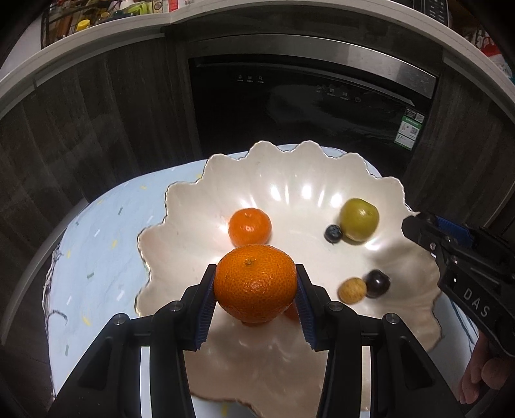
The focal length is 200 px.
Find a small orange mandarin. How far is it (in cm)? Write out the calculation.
Position in the image: (249, 225)
Opposite edges: (228, 228), (271, 224)
Size in pixels = sqrt((271 - 228)**2 + (228 - 224)**2) = 43 px
Physical size ~ 4.4 cm
Depth = focal length * physical size / size in pixels = 200 * 4.4 / 43 = 20.5 cm
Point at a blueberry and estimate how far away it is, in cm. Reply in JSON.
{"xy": [378, 282], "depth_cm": 15.7}
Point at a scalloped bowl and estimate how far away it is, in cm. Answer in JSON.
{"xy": [265, 368], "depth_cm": 13.1}
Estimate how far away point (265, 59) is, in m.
0.323
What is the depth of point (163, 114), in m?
0.470
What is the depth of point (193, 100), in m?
0.495
